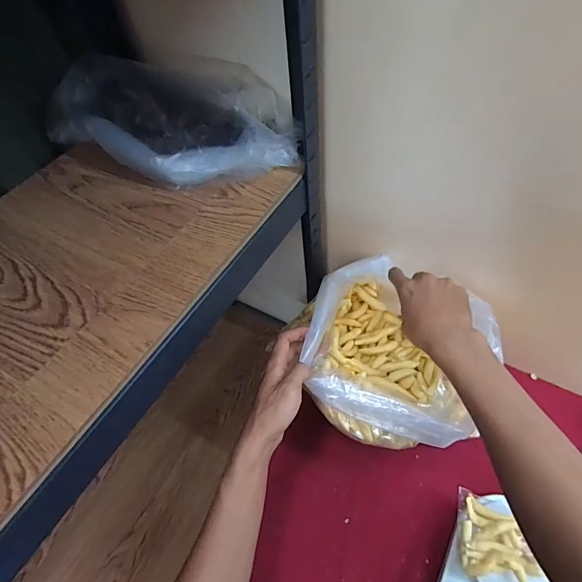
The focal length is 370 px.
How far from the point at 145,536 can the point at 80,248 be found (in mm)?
565

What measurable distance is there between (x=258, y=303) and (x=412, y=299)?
0.530 meters

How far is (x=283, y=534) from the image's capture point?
47.1 cm

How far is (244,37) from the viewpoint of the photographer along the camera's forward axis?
1.521 feet

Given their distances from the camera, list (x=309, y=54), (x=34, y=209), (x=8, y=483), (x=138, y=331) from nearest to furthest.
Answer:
(x=8, y=483)
(x=138, y=331)
(x=309, y=54)
(x=34, y=209)

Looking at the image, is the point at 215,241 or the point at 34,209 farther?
the point at 34,209

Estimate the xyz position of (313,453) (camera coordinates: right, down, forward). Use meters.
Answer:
(0.032, 0.233, 0.520)

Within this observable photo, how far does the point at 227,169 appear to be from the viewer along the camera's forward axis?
42.4cm

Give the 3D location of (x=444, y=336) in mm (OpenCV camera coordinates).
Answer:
(159, 47, 374)

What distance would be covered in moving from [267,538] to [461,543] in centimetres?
23.8

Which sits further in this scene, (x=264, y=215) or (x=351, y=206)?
(x=351, y=206)

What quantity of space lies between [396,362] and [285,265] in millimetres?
455

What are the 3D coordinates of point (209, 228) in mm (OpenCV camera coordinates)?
(-86, -67, 402)

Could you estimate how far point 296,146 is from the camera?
1.418 feet

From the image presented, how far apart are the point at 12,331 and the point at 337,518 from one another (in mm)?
437

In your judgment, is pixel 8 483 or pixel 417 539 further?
pixel 417 539

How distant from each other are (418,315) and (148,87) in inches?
16.95

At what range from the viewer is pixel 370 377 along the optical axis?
45.1 centimetres

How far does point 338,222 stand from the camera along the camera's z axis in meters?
0.550

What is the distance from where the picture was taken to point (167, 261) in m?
0.379

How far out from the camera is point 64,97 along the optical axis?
45.7cm

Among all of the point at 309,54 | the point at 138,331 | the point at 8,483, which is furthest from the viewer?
the point at 309,54

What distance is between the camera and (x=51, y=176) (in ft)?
1.532
